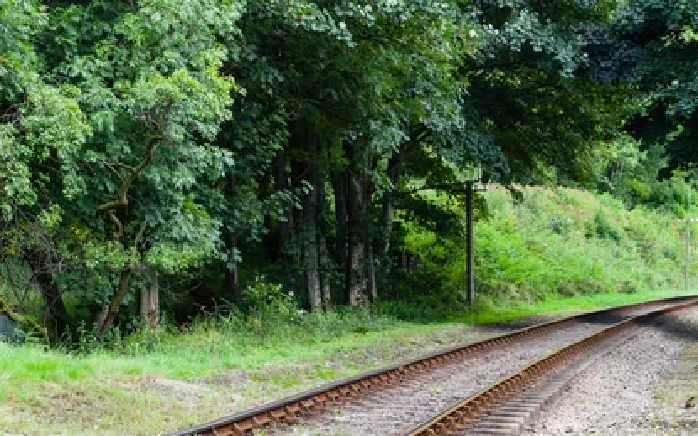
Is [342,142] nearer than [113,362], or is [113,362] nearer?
[113,362]

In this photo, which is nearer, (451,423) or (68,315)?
(451,423)

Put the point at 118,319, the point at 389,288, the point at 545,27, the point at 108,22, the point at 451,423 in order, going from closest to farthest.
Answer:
1. the point at 451,423
2. the point at 108,22
3. the point at 118,319
4. the point at 545,27
5. the point at 389,288

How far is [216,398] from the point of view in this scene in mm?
12011

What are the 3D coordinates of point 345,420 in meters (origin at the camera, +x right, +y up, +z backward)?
(-0.04, -2.29, -10.84)

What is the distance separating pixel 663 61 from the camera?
892 inches

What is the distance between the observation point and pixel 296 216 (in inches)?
975

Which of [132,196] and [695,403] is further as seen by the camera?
[132,196]

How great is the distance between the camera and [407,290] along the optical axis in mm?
30793

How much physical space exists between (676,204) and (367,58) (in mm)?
53253

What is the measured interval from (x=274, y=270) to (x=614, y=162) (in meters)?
47.3

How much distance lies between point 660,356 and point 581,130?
9.87 metres

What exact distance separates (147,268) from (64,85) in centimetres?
392

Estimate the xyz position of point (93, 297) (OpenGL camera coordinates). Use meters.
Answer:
(-4.30, -1.33, -16.35)

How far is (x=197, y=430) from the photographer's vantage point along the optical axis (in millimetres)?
9094

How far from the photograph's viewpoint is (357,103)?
793 inches

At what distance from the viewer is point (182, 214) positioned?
16620 mm

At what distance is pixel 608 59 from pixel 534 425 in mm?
14921

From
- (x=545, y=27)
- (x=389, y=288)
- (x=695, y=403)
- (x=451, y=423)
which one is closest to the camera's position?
(x=451, y=423)

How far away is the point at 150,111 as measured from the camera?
14934 millimetres

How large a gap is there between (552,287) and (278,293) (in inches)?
820

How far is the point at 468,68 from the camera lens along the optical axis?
26.1 m

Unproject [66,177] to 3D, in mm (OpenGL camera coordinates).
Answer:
(-4114, 588, -14207)
